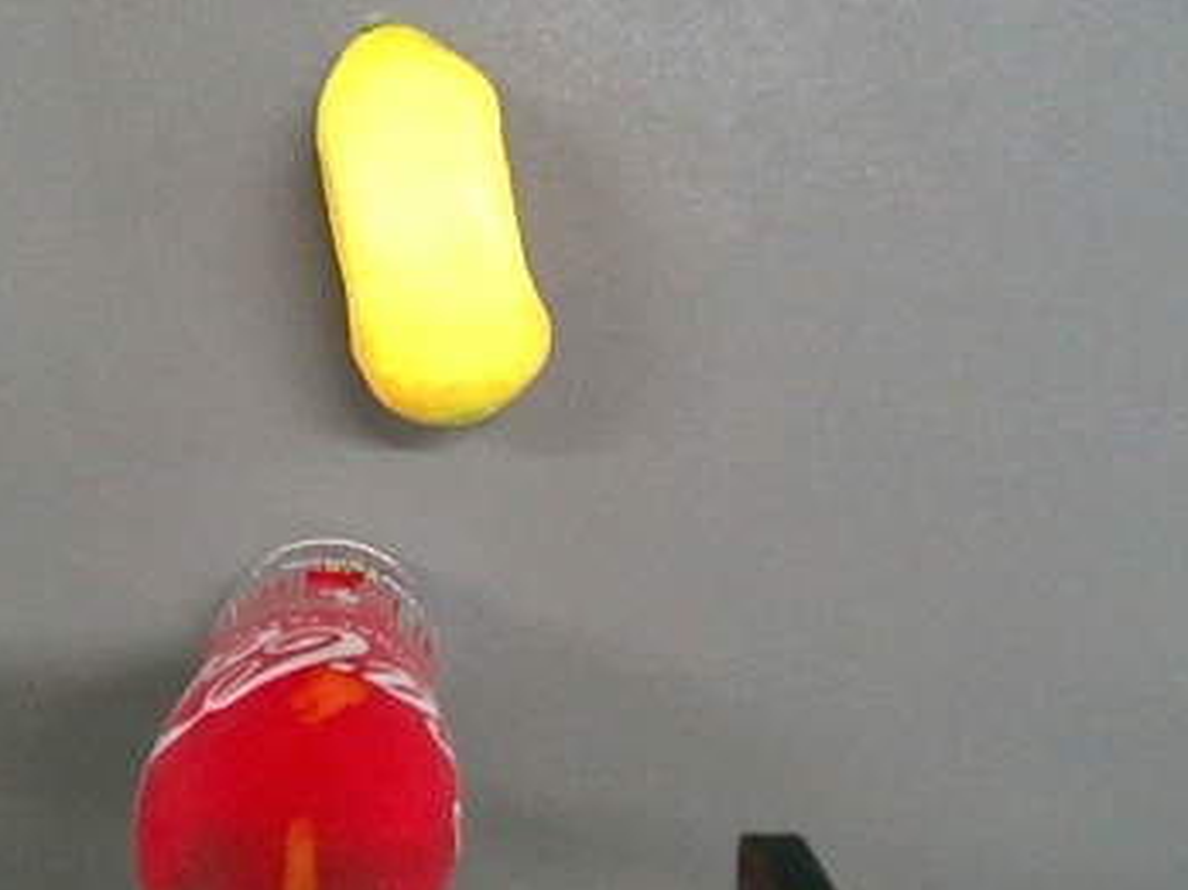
How long is the yellow lemon?
8.4 centimeters
How far from the yellow lemon at pixel 450,330 is the small red coke bottle at pixel 299,816?
11.4 centimeters
More than 6 centimeters wide: is that true of the yellow lemon?
no
